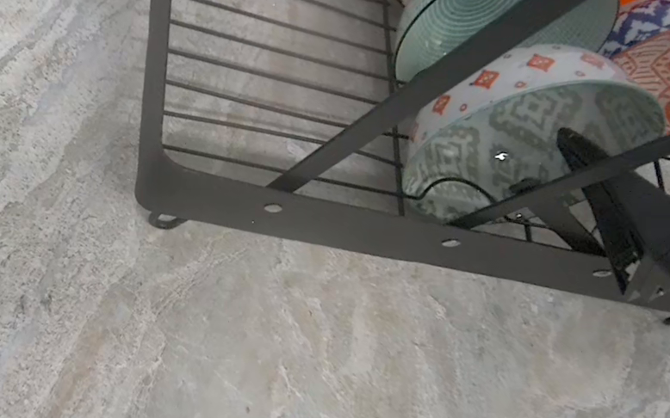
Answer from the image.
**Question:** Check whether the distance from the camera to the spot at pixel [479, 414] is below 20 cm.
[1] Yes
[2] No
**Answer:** [2]

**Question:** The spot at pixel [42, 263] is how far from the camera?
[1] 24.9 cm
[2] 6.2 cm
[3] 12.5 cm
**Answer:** [1]

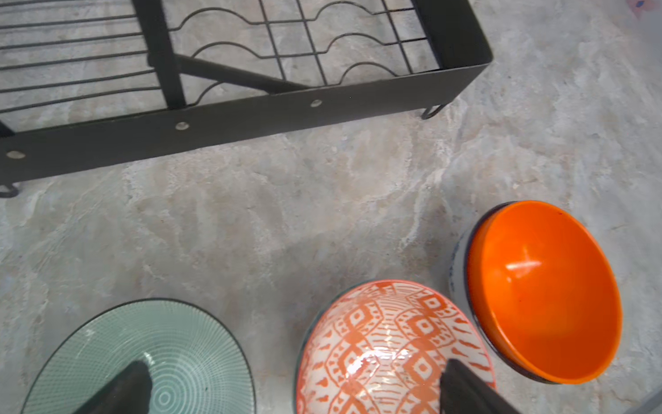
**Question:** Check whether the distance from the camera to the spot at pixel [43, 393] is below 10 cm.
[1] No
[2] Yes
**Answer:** [1]

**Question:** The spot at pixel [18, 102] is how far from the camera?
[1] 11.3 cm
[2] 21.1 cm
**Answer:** [2]

